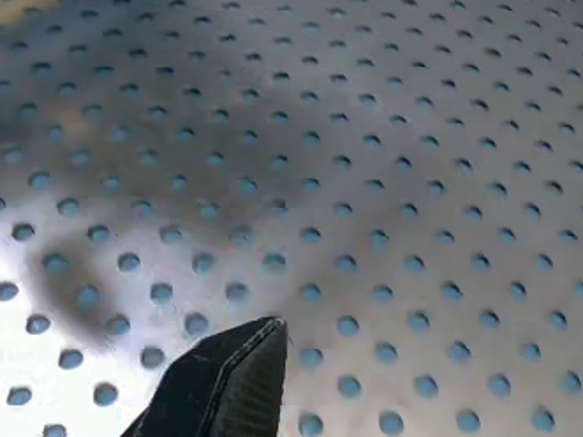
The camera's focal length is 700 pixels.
Measure the surface at x=499, y=184 to the surface at x=97, y=430, straight line. In inches, please. Round it. Just the number.
Answer:
6
How far away does the surface at x=499, y=184 sit from the point where this was shot (inches)? Round it. Just the number.
Answer:
9
What's the camera depth reading for the surface at x=97, y=430 (inches)? Round it. Just the number.
Answer:
7
From the camera, how far is the surface at x=291, y=104 (inches)? Round it. Just the number.
Answer:
10
Who is nearer to the camera, the surface at x=242, y=288 or the surface at x=2, y=57?
Answer:
surface at x=242, y=288
Let me know the depth of the surface at x=272, y=205. In inches, please. Round it. Just the number.
Answer:
9
